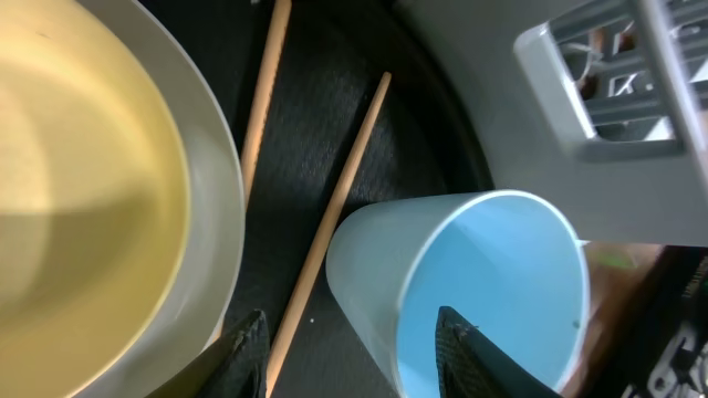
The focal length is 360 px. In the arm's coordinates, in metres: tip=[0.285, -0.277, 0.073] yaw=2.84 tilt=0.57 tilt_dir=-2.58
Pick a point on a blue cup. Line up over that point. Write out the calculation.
Blue cup: at (472, 252)
Where the gripper would land: (287, 266)
Error right in the picture: about 0.072 m
Error up in the picture: about 0.010 m
Picture right, in the arm's axes = (cos(yaw), sin(yaw)) = (cos(2.84), sin(2.84)) = (-0.955, 0.297)
Picture up, in the arm's axes = (-sin(yaw), cos(yaw)) = (-0.297, -0.955)
Move = error right * picture right + error up * picture up = 0.072 * (-0.955, 0.297) + 0.010 * (-0.297, -0.955) = (-0.072, 0.012) m
Target = tip + move = (0.285, -0.277) + (-0.072, 0.012) = (0.213, -0.265) m
Distance to move = sqrt((-0.072)^2 + 0.012^2) = 0.073 m
Lined up before moving (within 0.02 m)? 0.073 >= 0.02, so no
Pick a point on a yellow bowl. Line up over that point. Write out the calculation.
Yellow bowl: at (94, 198)
Where the gripper would land: (287, 266)
Error right in the picture: about -0.074 m
Error up in the picture: about 0.032 m
Picture right, in the arm's axes = (cos(yaw), sin(yaw)) = (cos(2.84), sin(2.84)) = (-0.955, 0.297)
Picture up, in the arm's axes = (-sin(yaw), cos(yaw)) = (-0.297, -0.955)
Move = error right * picture right + error up * picture up = -0.074 * (-0.955, 0.297) + 0.032 * (-0.297, -0.955) = (0.061, -0.053) m
Target = tip + move = (0.285, -0.277) + (0.061, -0.053) = (0.346, -0.330) m
Distance to move = sqrt(0.061^2 + (-0.053)^2) = 0.081 m
Lined up before moving (within 0.02 m)? 0.081 >= 0.02, so no
